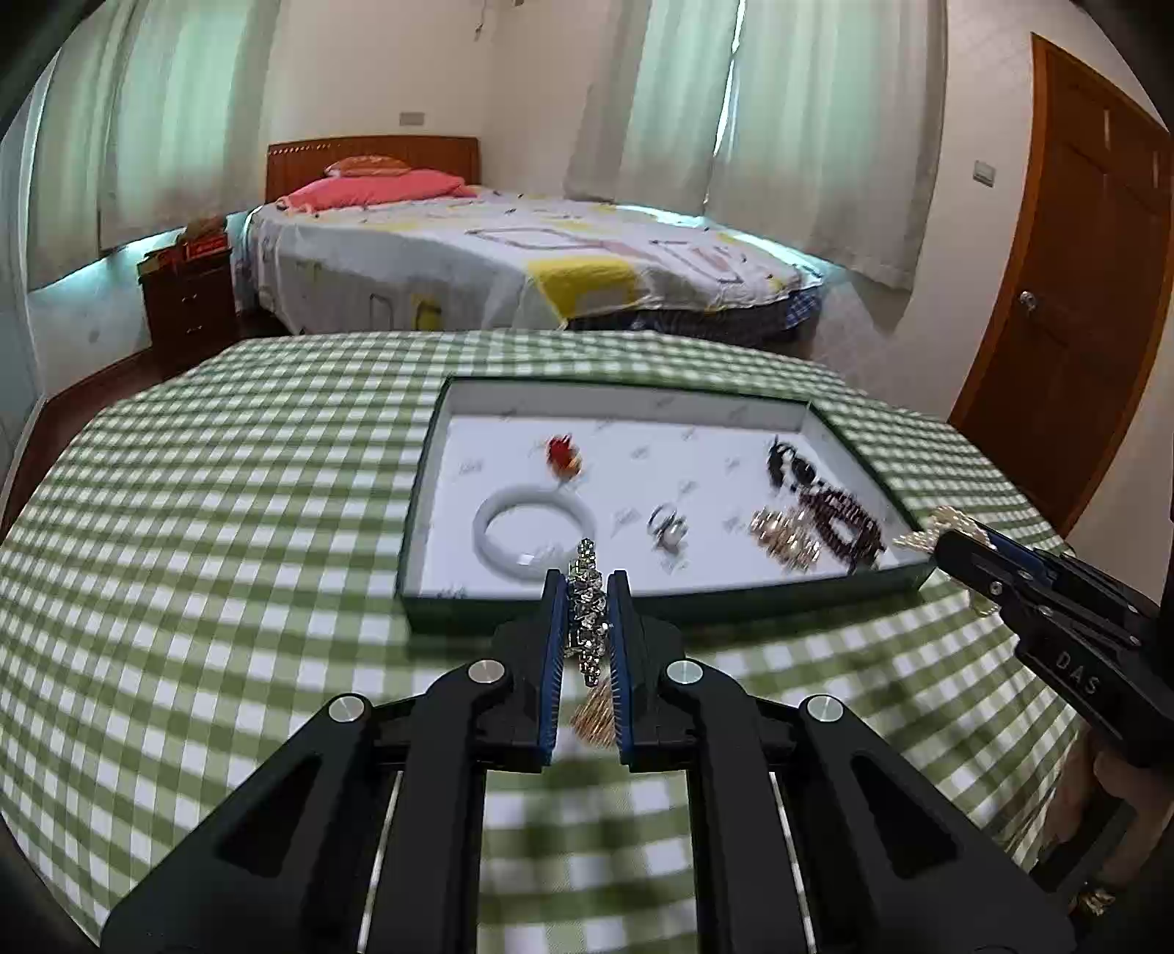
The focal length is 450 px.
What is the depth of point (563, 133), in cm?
193.0
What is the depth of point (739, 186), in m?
1.481
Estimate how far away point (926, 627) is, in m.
0.231
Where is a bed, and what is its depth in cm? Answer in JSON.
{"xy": [514, 257], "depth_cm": 58.0}
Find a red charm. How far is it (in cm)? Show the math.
Position in the image: (564, 456)
Edge pixels: (555, 435), (570, 479)
Apparent span = √((570 - 555)² + (479 - 435)²) = 46 px
Physical span ≈ 3.3 cm
Depth = focal length · physical span / apparent span = 450 · 3.3 / 46 = 32.3 cm
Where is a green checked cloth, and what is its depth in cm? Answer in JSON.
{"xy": [221, 551], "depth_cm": 20.6}
